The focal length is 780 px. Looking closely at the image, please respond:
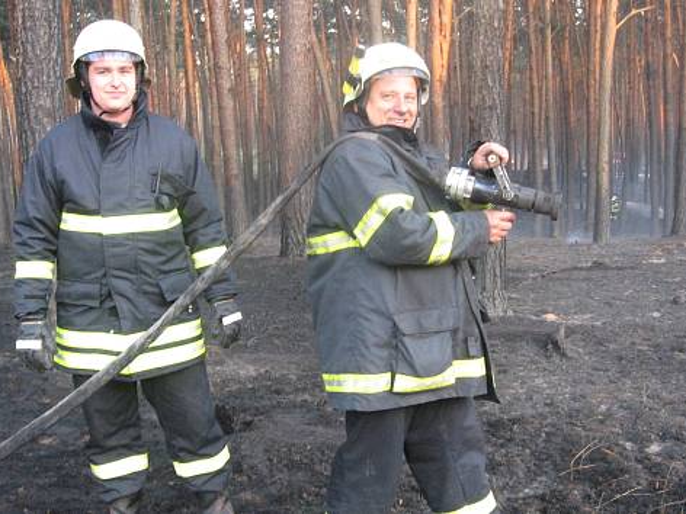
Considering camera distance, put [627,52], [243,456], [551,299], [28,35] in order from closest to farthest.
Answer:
1. [243,456]
2. [28,35]
3. [551,299]
4. [627,52]

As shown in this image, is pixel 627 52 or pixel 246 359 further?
pixel 627 52

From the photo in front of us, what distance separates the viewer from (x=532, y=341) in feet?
19.1

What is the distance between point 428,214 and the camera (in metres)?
2.41

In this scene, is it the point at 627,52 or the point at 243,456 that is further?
the point at 627,52

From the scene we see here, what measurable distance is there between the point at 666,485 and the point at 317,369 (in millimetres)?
2784

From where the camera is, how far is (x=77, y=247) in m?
2.94

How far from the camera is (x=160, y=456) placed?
13.3 ft

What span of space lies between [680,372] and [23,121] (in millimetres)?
4568

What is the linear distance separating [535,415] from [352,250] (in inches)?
92.9

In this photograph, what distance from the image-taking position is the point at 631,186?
82.3 feet

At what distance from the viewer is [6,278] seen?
10829 mm

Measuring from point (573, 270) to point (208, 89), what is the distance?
586 inches

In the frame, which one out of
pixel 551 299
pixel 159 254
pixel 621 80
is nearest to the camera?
pixel 159 254

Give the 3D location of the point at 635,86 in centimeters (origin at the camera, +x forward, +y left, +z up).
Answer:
(2074, -786, 459)

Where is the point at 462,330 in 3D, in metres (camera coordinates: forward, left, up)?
(2.52, -0.39, -0.24)

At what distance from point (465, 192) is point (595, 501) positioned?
5.32ft

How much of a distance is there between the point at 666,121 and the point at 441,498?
14273 mm

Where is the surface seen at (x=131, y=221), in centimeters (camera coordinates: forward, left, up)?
(294, 78, 13)

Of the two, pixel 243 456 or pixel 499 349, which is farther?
pixel 499 349

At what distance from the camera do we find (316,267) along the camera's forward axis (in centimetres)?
257

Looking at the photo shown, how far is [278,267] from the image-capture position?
34.2 feet

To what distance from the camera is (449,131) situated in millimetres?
20620
